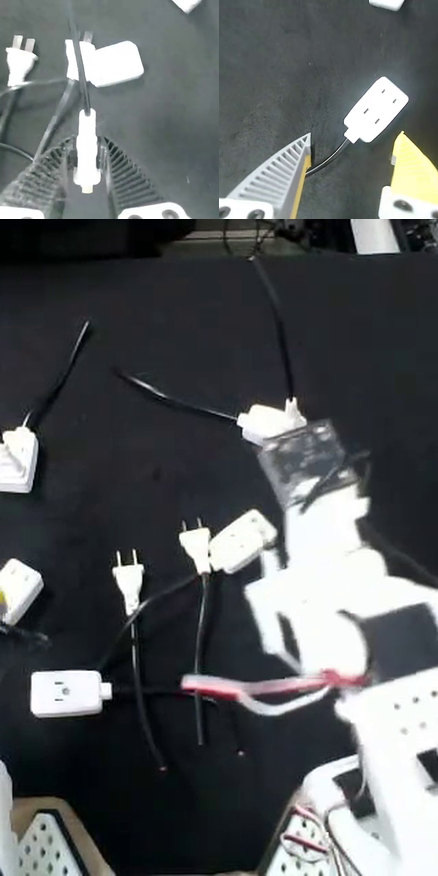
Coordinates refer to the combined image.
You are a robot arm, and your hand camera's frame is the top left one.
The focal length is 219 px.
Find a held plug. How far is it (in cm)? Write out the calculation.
Position in the image: (86, 126)
Edge pixels: (87, 116), (87, 193)
Apparent size = 193 − 116 = 77 px
True size ≈ 4.4 cm
Depth = focal length × true size / apparent size = 219 × 4.4 / 77 = 12.5 cm
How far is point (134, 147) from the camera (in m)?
0.221
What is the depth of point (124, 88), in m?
0.223
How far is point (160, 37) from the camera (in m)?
0.225
